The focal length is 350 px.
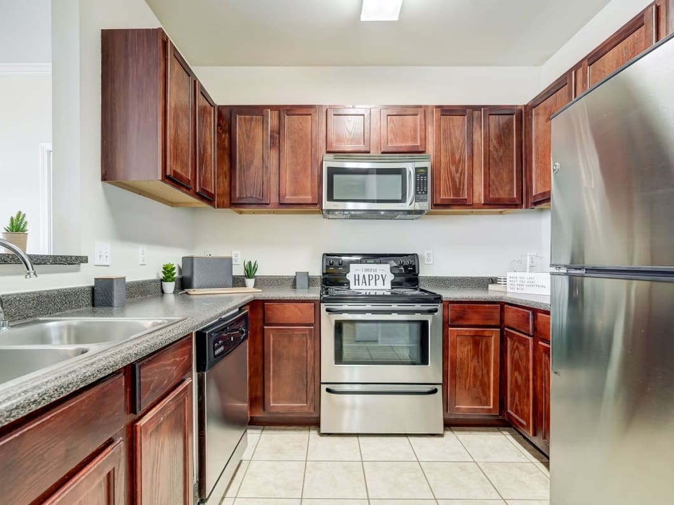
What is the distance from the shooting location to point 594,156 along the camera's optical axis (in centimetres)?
107

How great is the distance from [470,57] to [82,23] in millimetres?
2488

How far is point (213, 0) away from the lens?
2003 mm

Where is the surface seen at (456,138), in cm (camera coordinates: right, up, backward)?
(83, 80, -246)

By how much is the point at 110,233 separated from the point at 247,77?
1.73 m

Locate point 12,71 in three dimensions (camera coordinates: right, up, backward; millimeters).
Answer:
(-2408, 1346, -2448)

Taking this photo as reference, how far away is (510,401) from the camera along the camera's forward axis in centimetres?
212

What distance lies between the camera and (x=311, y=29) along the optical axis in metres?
2.28

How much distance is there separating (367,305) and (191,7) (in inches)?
82.6

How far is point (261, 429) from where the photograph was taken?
217cm

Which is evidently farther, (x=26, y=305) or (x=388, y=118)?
(x=388, y=118)

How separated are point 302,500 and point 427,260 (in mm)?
1837

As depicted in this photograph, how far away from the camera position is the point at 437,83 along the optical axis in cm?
281

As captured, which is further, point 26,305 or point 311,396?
point 311,396

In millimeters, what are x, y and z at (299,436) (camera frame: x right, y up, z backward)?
(-231, -1122, -2103)

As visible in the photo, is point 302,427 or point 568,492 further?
point 302,427

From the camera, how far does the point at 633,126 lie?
37.1 inches

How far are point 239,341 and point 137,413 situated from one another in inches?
31.5

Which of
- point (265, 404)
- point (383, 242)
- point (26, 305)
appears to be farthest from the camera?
point (383, 242)

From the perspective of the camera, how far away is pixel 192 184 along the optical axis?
1922mm

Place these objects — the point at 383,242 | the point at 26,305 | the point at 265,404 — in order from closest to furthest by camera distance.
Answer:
the point at 26,305 < the point at 265,404 < the point at 383,242

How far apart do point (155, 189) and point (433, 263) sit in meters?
2.04

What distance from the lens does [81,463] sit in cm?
69
